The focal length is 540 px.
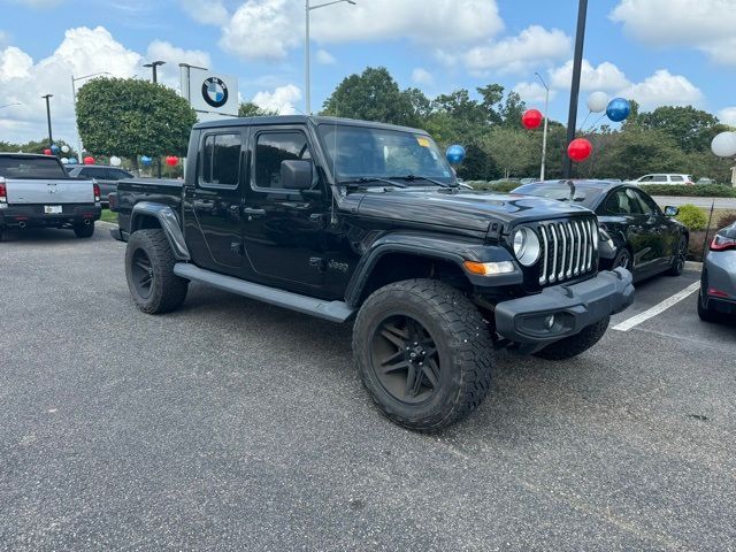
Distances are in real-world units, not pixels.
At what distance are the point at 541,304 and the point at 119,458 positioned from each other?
2.39 m

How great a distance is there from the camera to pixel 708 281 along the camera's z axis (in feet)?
16.3

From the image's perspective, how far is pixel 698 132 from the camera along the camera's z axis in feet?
217

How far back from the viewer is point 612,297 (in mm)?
3330

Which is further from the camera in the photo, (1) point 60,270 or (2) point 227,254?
(1) point 60,270

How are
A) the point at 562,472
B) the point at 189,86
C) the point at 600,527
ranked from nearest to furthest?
the point at 600,527 < the point at 562,472 < the point at 189,86

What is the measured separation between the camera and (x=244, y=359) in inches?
169

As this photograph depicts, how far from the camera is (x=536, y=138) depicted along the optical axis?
1801 inches

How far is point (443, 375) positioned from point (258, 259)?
1.97 metres

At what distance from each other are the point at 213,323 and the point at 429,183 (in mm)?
2516

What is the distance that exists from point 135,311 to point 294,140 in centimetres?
287

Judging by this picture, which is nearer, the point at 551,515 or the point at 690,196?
the point at 551,515

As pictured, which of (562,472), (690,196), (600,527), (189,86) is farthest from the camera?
(690,196)

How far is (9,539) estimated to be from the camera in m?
2.20

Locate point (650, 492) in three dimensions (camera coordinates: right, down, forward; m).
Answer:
(1.37, 1.05, 2.60)

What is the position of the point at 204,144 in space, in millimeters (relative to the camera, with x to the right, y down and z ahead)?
(-1458, -1171, 4766)

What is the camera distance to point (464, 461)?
2.84m

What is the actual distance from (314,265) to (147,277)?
2693 millimetres

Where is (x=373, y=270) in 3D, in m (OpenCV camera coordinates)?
(0.03, -0.03, 3.34)

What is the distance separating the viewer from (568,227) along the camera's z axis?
3.36m

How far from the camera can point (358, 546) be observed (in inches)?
86.7

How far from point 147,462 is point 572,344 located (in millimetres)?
3024

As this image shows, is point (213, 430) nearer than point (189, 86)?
Yes
